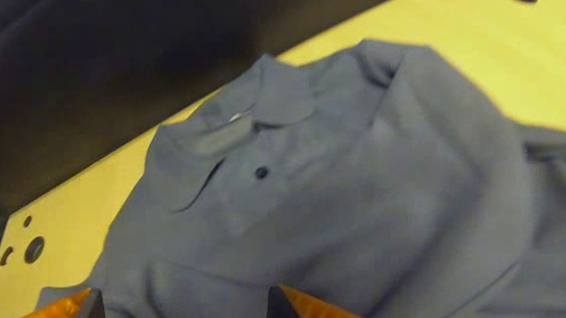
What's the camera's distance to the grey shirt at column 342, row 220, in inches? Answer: Somewhere near 10.5 in.
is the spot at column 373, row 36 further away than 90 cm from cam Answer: No.
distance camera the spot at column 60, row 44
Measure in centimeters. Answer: It's 26.1 cm away.
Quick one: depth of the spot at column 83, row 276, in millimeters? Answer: Roughly 321 mm from the viewpoint.
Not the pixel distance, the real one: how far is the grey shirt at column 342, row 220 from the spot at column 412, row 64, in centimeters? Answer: My estimate is 20.8 cm.
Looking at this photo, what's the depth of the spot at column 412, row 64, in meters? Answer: Close to 0.333 m.
